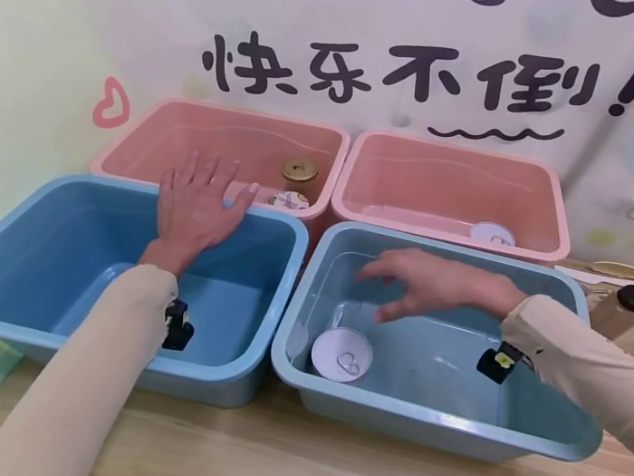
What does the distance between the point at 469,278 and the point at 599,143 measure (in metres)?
0.370

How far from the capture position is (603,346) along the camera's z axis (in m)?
0.332

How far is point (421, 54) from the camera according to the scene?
559mm

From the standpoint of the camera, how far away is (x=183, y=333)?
1.542ft

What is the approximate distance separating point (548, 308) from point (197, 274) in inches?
20.07

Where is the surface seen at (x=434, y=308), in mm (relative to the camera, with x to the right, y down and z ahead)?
(113, 74, 412)

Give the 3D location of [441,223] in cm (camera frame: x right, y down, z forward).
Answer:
(21.4, -2.6, 72.0)

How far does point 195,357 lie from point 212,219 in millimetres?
329

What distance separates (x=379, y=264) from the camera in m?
0.450

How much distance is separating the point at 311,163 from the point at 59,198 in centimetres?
32.3

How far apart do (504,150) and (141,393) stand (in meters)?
0.632

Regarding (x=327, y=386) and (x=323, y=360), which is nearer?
(x=327, y=386)

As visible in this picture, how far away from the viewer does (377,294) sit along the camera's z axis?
0.647 meters

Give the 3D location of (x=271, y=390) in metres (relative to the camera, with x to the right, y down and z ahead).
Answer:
(-0.056, 0.218, 0.598)

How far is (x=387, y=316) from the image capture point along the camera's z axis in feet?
1.482

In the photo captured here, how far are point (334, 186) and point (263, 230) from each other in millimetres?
118

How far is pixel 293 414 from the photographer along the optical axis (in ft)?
1.887

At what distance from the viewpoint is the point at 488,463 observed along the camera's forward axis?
1.746 ft

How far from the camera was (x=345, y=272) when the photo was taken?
0.609 metres
